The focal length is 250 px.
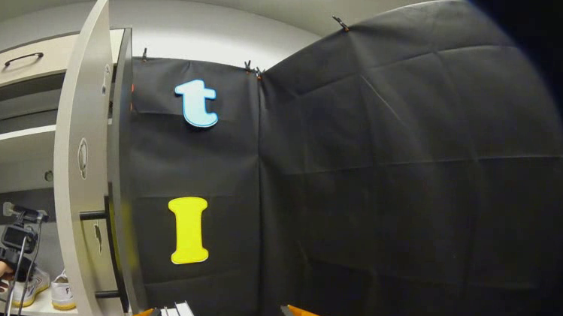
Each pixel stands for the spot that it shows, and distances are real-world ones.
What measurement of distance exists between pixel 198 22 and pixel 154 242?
5.441ft

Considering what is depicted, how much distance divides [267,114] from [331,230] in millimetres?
773

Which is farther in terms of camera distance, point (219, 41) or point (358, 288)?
point (219, 41)

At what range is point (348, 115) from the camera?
88.2 centimetres

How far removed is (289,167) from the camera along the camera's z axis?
1108 mm

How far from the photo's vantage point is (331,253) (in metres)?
0.839

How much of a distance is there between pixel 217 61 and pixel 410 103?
1.111 m

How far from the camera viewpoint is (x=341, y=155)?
2.920 feet

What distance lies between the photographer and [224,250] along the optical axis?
1.037 metres

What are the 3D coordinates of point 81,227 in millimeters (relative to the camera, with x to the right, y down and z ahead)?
(-196, 71, 169)

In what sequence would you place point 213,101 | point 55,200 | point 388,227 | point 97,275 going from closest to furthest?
point 55,200 → point 97,275 → point 388,227 → point 213,101

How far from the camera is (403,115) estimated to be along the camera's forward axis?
708mm

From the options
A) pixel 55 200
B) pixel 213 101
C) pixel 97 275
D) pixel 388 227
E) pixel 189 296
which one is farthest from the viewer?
pixel 213 101

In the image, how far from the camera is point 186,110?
1074mm

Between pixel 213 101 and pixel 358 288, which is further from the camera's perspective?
pixel 213 101

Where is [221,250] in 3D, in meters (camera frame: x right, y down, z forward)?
(-0.272, 0.491, 1.028)

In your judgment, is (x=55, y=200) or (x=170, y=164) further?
(x=170, y=164)

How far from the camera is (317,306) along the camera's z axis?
0.819 meters

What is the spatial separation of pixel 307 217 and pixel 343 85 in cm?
62.6

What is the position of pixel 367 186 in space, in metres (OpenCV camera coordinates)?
(0.296, 0.095, 0.780)

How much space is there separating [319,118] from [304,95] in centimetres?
17.0

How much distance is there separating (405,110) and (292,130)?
21.81 inches

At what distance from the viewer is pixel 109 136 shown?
1.258 ft
